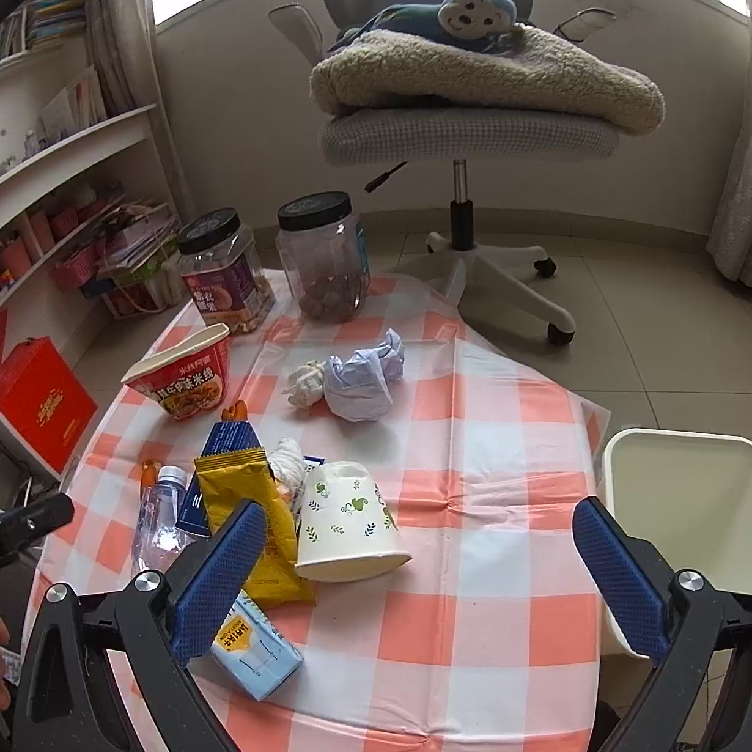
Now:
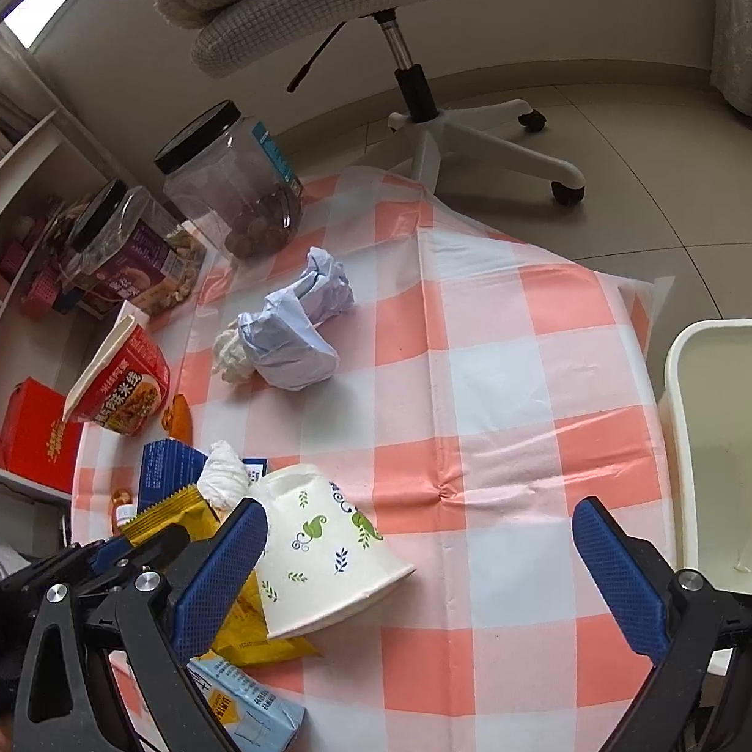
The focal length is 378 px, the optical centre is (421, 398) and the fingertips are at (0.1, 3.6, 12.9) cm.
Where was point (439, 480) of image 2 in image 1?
[447, 495]
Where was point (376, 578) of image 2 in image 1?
[391, 548]
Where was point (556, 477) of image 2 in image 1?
[524, 505]
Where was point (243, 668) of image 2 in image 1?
[262, 607]
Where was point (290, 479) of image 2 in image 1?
[351, 469]
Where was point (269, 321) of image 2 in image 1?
[364, 365]
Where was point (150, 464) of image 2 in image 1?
[219, 436]
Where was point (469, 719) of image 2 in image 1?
[446, 669]
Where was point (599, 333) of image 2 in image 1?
[562, 427]
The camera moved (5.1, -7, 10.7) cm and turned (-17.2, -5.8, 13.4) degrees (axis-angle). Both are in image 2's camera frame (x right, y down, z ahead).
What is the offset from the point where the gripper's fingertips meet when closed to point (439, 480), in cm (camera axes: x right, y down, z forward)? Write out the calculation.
Match in image 1: (447, 495)
Lens distortion: small
With the camera's turn undone = (447, 495) rotated by (17.2, 5.8, -13.4) degrees = (493, 368)
Shift in y = 368 - 480 = -112 px
Pixels from centre = 368 - 398 = -30 px
Depth = (focal length * move down - pixels from centre * move ahead) / shift = (378 * (-7) - (-30) * 10.7) / (-112) = (-2646 - (-321)) / (-112) = -2325 / (-112) = 20.8 cm
Right of the camera = (x - centre x) * depth / focal length = (439 - 421) * 20.8 / 378 = 1.0 cm
Down from the camera = (y - centre y) * depth / focal length = (480 - 398) * 20.8 / 378 = 4.5 cm
From the fingertips = (right, down, depth) - fingertips = (1.0, 4.5, 20.8) - (0.1, 3.6, 12.9) = (0.9, 0.9, 7.9) cm
Between the fingers? no
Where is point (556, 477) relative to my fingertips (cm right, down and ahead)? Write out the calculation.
Match in image 1: (524, 505)
Lens distortion: small
With the camera's turn undone = (524, 505) rotated by (17.2, 5.8, -13.4) degrees = (572, 360)
Shift in y = 360 - 477 = -117 px
Pixels from centre = 360 - 398 = -38 px
Depth = (focal length * move down - pixels from centre * move ahead) / shift = (378 * (-7) - (-38) * 10.7) / (-117) = (-2646 - (-406.6)) / (-117) = -2239.4 / (-117) = 19.1 cm
Right of the camera ≈ 7.2 cm
Down from the camera ≈ 4.2 cm
From the fingertips = (right, down, depth) - fingertips = (7.2, 4.2, 19.1) - (0.1, 3.6, 12.9) = (7.1, 0.6, 6.2) cm
Between the fingers? no
